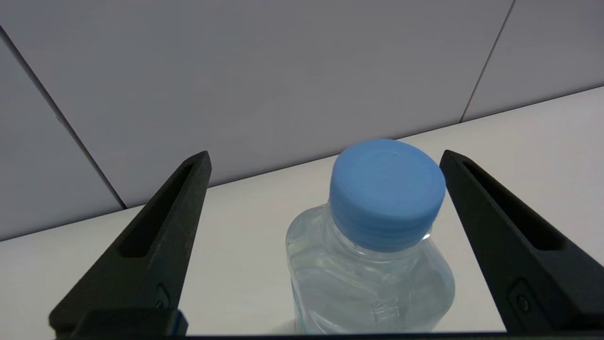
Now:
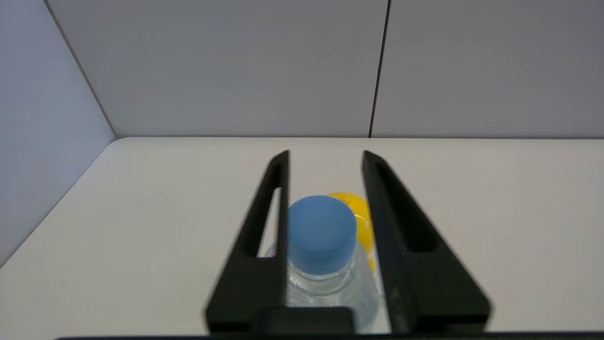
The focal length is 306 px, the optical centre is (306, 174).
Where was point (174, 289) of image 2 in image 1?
out of view
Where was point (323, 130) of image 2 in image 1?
[34, 218]
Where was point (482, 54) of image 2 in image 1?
[230, 60]
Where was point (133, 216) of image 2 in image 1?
out of view
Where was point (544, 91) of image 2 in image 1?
[343, 93]
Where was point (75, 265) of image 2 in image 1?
out of view
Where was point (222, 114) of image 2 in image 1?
out of view
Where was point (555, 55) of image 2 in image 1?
[335, 45]
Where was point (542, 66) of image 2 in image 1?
[325, 62]
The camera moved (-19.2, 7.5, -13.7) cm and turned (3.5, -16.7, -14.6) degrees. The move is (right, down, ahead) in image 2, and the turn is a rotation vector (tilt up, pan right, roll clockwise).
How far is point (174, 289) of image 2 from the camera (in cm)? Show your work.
Same point in image 1: out of view, so can't triangulate
Depth: about 29.7 cm
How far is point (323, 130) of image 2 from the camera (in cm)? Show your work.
Same point in image 1: (34, 218)
Lens distortion: small
Corrected for the turn = (34, 218) rotated by (-3.5, 16.7, 14.6) degrees = (159, 180)
Parallax in x = 159 - 323 = -164 px
Pixels from centre = 159 - 306 = -147 px
Depth = (focal length * move right - pixels from centre * move ahead) / parallax = (306 * (-19.2) - (-147) * (-13.7)) / (-164) = (-5875.2 - 2013.9) / (-164) = -7889.1 / (-164) = 48.1 cm
